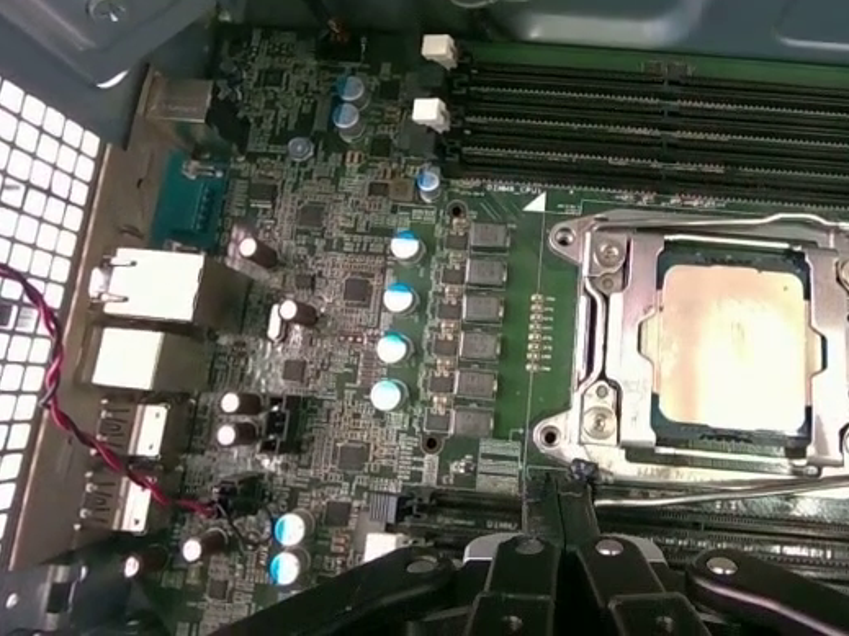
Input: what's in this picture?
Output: it's a close view of a green computer motherboard inside a metal case, with a black gripper at the bottom edge.
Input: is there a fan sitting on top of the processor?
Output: no, its metal top is bare
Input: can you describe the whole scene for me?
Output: a green circuit board full of small components sits inside a metal case, with a shiny square processor in a metal frame on the right and long black slots above and below it. metal ports line the left side next to a perforated panel, and a twisted red and black wire runs across to the board. a black gripper reaches in from the bottom.
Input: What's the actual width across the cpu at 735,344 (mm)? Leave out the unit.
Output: 45
